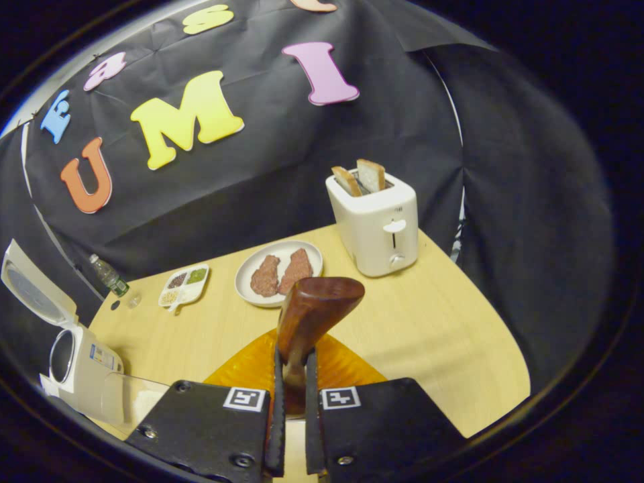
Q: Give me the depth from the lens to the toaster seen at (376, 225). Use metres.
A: 0.323 meters
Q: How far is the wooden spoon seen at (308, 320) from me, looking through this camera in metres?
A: 0.083 meters
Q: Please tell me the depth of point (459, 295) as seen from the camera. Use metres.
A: 0.303 meters
